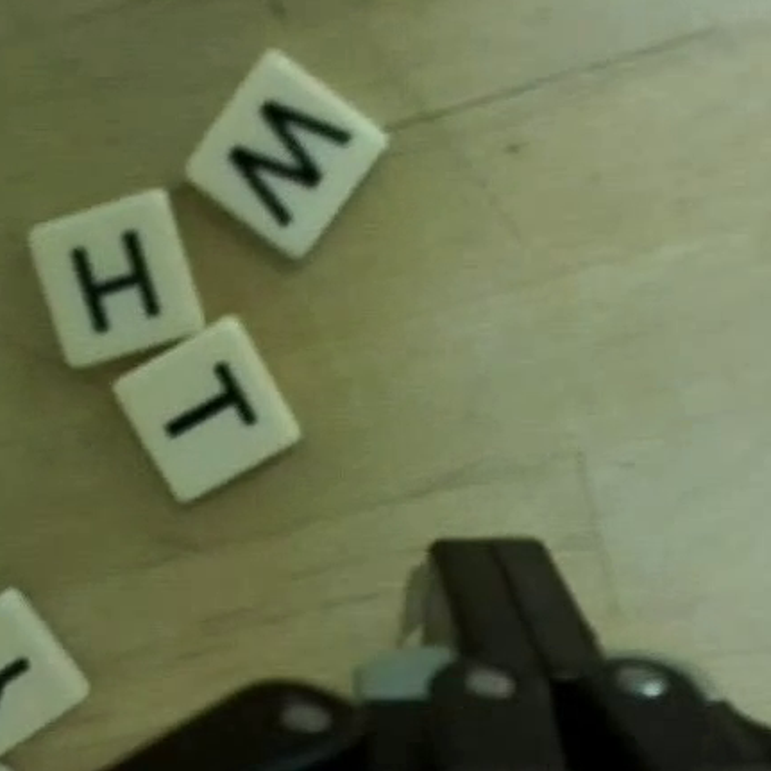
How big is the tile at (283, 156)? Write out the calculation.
True span ≈ 1.9 cm
Edges: (238, 217), (332, 91)
Apparent span = √((332 − 238)² + (217 − 91)²) = 157 px
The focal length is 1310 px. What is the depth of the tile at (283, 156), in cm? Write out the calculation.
Distance from the camera = focal length × true span ÷ apparent span = 1310 × 1.9 ÷ 157 = 15.9 cm
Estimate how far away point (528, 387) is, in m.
0.170
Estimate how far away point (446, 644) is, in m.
0.146
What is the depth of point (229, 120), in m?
0.162
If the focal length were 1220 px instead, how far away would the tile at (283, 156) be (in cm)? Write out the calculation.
Distance from the camera = focal length × true span ÷ apparent span = 1220 × 1.9 ÷ 157 = 14.8 cm
